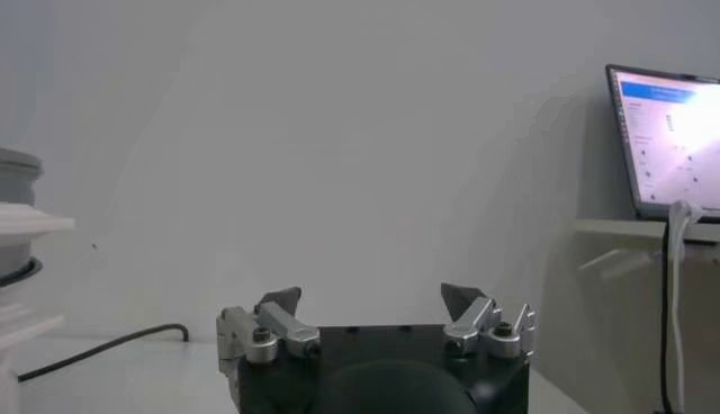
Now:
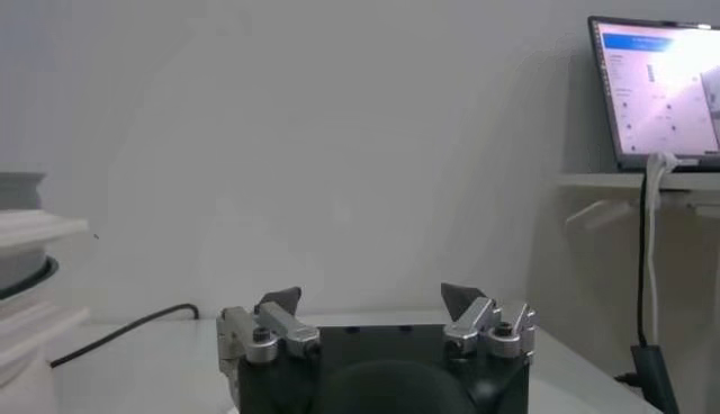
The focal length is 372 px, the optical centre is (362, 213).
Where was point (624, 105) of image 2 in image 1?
[643, 152]
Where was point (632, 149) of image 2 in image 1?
[652, 197]
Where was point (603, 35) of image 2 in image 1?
[621, 83]
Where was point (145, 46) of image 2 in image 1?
[167, 63]
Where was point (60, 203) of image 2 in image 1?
[62, 209]
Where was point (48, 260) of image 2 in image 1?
[32, 261]
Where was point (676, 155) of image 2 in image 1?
[701, 206]
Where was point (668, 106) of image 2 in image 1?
[689, 157]
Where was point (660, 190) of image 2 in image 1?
[685, 241]
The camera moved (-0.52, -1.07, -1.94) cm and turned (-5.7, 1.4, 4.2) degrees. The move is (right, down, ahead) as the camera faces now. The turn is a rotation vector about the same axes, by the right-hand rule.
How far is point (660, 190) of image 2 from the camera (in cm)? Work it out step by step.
In image 1: (685, 241)
Lens distortion: small
Corrected for the turn = (685, 241) rotated by (5.7, -1.4, -4.2) degrees = (669, 181)
Disparity in x = 669 - 660 = 9 px, too small to triangulate
Depth ≈ 48.4 cm
